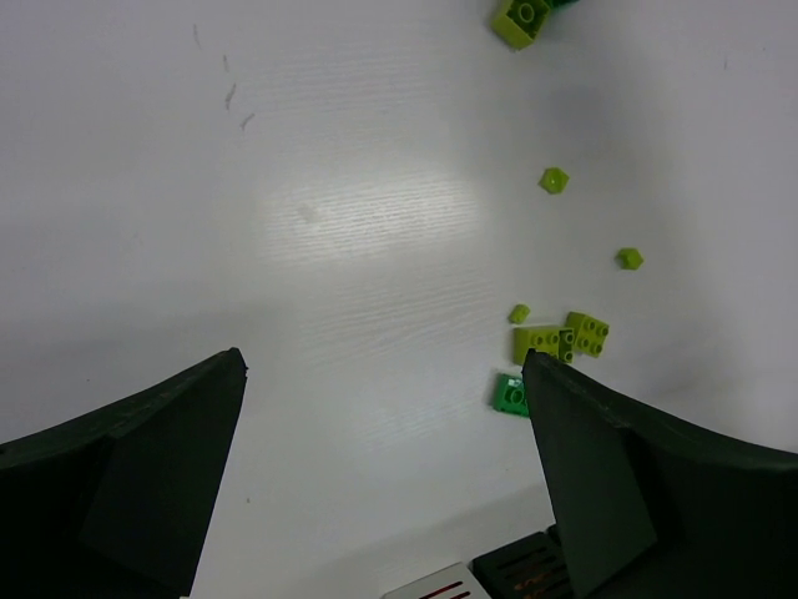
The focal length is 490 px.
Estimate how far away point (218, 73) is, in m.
0.306
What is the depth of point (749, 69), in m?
0.490
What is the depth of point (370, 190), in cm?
35.3
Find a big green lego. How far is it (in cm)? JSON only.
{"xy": [591, 331], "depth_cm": 42.3}
